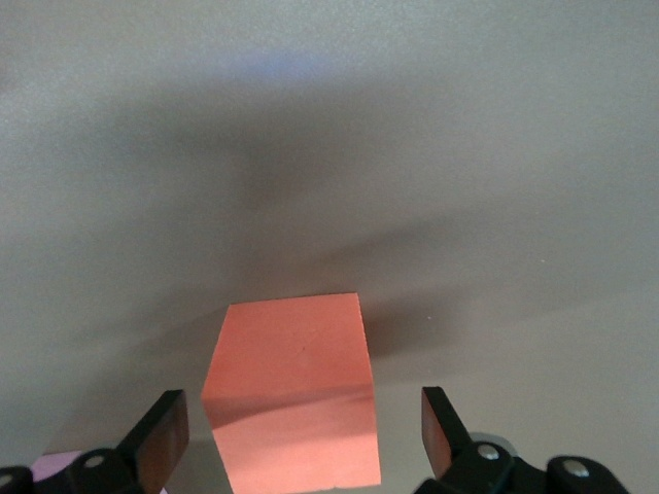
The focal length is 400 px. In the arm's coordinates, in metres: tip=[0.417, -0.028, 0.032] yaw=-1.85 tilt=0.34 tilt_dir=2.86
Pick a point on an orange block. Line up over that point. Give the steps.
Orange block: at (293, 397)
Going straight down, the gripper lands at: (305, 393)
Gap right in the picture ≈ -0.003 m
Gap up in the picture ≈ 0.015 m
Picture right, in the arm's axes = (cos(yaw), sin(yaw)) = (cos(-1.85), sin(-1.85)) = (-0.276, -0.961)
Picture up, in the arm's axes = (-sin(yaw), cos(yaw)) = (0.961, -0.276)
Move = gap right × picture right + gap up × picture up = -0.003 × (-0.276, -0.961) + 0.015 × (0.961, -0.276) = (0.015, -0.001) m
Goal = tip + move = (0.417, -0.028) + (0.015, -0.001) = (0.432, -0.029) m
Length of the move = √(0.015² + (-0.001)²) = 0.015 m
Already lined up (within 0.02 m)? 0.015 < 0.02, so yes
